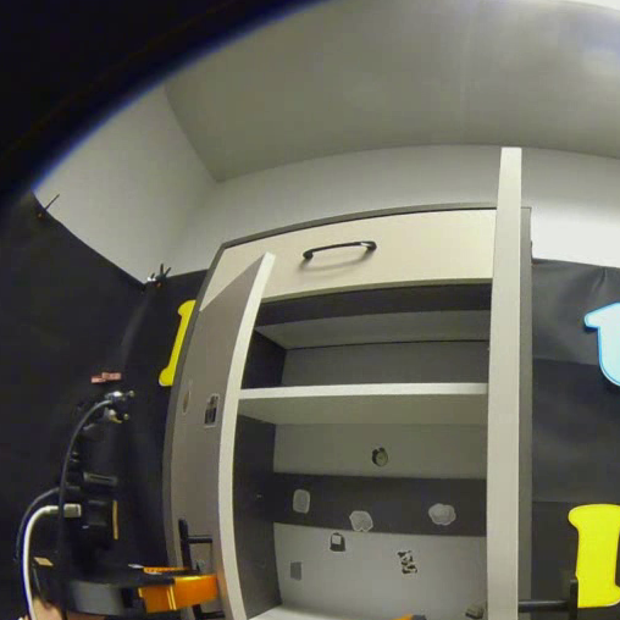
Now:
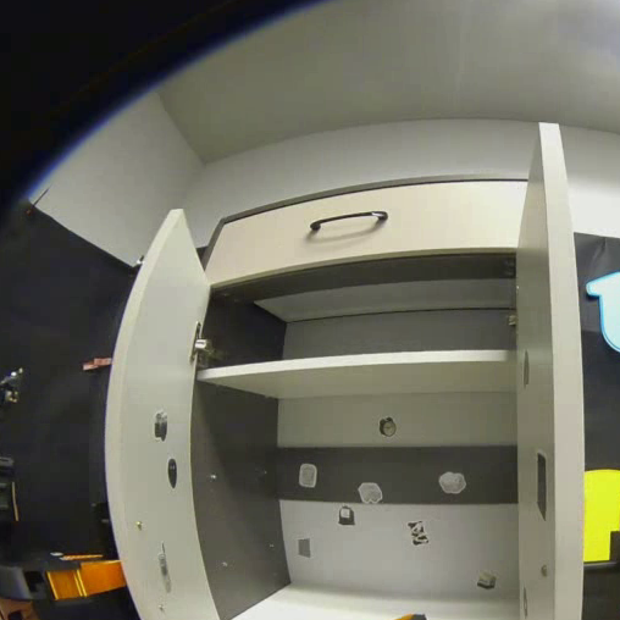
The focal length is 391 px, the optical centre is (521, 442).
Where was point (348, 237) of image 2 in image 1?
[338, 266]
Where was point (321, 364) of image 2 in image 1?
[317, 392]
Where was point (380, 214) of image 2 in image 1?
[369, 243]
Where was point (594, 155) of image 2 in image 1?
[596, 183]
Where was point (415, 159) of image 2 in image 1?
[421, 188]
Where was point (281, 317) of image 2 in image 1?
[280, 345]
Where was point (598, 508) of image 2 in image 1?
[594, 544]
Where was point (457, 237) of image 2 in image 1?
[442, 269]
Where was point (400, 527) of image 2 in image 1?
[390, 556]
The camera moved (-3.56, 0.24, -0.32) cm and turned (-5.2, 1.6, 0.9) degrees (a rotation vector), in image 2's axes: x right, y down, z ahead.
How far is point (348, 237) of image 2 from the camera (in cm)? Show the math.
In image 1: (338, 266)
Lens distortion: too large to triangulate
Estimated depth ≈ 39.6 cm
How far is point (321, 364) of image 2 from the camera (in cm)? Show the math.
In image 1: (317, 392)
Lens distortion: too large to triangulate
Estimated depth ≈ 42.1 cm
